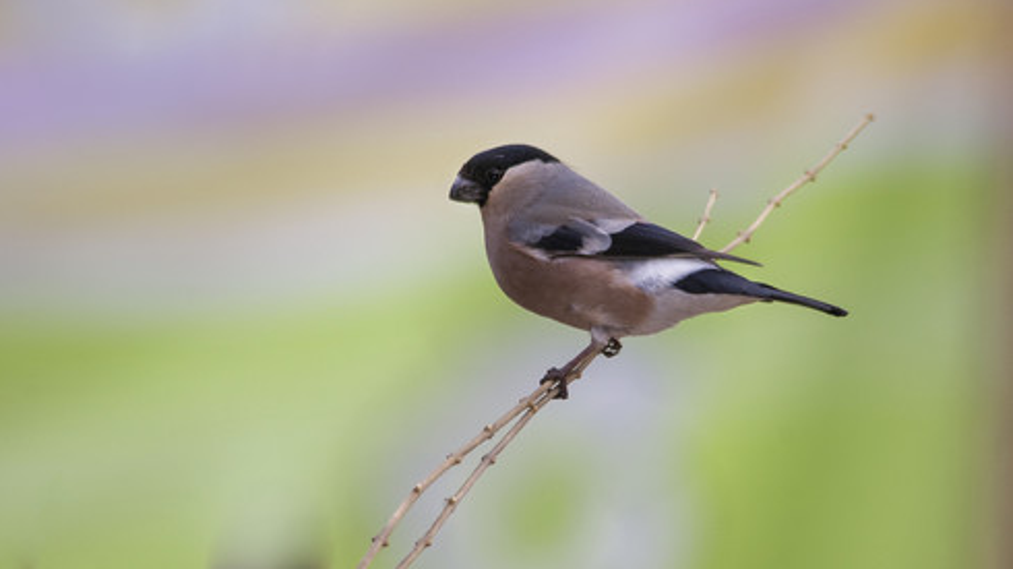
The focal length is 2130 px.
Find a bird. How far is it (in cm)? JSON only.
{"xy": [594, 253], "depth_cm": 78.2}
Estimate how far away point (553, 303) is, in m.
0.759
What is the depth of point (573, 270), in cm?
77.4
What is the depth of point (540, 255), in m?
0.773
